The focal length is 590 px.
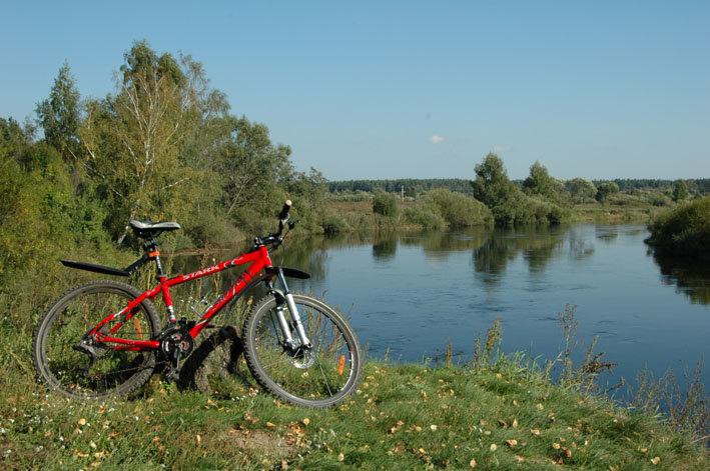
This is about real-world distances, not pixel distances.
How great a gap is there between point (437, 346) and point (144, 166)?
1706 cm

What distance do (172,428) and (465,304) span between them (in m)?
16.8

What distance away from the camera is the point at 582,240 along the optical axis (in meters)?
41.9

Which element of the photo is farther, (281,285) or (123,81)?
(123,81)

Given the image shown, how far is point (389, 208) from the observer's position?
191 feet

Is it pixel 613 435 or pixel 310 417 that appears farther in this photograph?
pixel 613 435

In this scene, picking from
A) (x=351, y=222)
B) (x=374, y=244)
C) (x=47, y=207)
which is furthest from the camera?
(x=351, y=222)

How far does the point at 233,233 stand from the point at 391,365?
32.3 metres

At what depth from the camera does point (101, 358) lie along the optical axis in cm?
399

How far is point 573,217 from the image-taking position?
6900 cm

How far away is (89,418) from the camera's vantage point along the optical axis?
3.22 m

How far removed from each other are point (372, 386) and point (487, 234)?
4713cm

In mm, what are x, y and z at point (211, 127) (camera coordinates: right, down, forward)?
(-8985, -6786, 37000)

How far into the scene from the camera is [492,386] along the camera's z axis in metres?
5.19

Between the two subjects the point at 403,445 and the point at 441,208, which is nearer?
the point at 403,445

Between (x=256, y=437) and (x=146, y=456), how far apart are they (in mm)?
600

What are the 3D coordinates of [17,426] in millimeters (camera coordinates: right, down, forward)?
(-1769, 1003, 3092)

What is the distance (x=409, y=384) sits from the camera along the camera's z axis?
193 inches

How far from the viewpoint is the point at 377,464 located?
3270 mm

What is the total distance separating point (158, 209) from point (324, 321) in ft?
76.7

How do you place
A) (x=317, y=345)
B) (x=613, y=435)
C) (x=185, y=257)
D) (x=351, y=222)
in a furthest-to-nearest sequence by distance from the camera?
(x=351, y=222) → (x=185, y=257) → (x=317, y=345) → (x=613, y=435)

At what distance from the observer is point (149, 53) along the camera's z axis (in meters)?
33.4

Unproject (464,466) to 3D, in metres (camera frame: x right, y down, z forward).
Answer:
(0.63, 1.33, 3.39)
